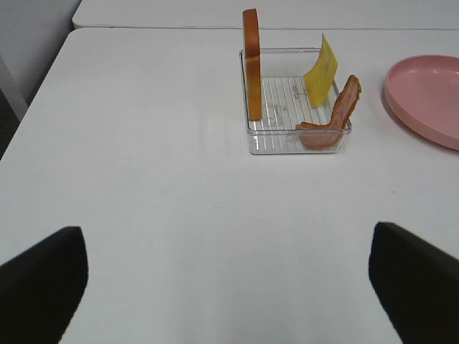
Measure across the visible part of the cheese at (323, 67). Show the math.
Physical size ≈ 8.6 cm
Edge pixels: (309, 100), (332, 49)
Apparent size = sqrt((332 - 309)^2 + (100 - 49)^2) = 56 px
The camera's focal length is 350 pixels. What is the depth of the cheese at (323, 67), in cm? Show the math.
Depth = focal length * physical size / apparent size = 350 * 8.6 / 56 = 53.8 cm
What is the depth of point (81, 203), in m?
0.42
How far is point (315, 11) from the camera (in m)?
0.75
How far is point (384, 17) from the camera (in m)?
0.73
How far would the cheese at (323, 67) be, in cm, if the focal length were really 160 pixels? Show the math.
Depth = focal length * physical size / apparent size = 160 * 8.6 / 56 = 24.6 cm
